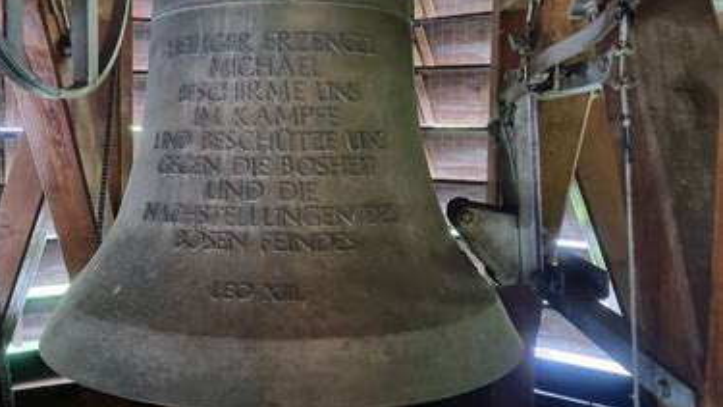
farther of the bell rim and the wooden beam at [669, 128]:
The wooden beam
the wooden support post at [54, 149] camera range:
310 centimetres
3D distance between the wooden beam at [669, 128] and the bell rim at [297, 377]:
101 centimetres
